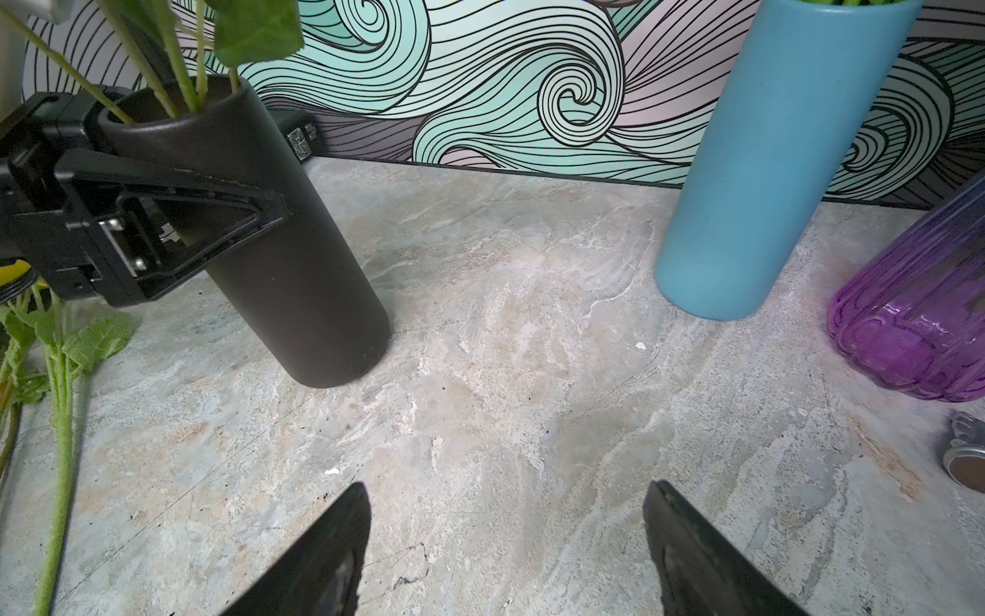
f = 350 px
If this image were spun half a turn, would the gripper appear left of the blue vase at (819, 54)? no
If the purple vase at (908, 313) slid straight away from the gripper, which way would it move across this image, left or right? right
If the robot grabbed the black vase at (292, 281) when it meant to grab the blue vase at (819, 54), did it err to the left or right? left
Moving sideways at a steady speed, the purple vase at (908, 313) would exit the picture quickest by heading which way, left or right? right
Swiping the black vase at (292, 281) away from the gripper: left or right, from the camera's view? left
